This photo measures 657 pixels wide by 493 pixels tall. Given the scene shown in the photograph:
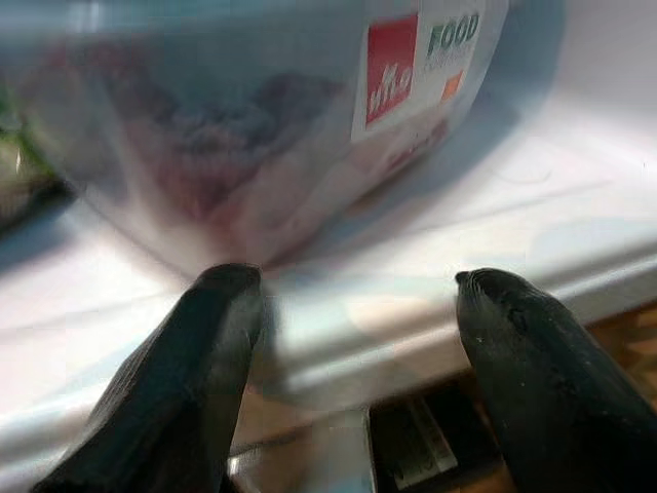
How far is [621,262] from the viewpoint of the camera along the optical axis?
0.12 m

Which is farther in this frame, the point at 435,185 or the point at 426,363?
the point at 435,185

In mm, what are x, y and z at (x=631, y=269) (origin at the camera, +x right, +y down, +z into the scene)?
(91, 8, 125)

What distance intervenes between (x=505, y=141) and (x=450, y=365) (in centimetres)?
11.5

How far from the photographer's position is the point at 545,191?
15.2 cm

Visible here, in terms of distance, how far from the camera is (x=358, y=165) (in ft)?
0.39

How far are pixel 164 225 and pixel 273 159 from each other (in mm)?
32

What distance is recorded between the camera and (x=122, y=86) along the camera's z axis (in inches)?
2.78

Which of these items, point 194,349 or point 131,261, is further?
point 131,261

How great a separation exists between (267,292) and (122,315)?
3.9 centimetres

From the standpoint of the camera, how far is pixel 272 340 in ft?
0.34

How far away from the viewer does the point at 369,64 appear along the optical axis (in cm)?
9.2

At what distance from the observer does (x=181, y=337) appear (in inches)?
2.59

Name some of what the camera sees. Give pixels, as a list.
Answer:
- clear tub (277, 114)

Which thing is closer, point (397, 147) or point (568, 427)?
point (568, 427)

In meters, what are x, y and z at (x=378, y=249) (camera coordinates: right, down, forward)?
(0.015, 0.002, 0.130)

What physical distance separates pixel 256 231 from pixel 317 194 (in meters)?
0.02

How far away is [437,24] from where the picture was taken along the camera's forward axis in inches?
4.17
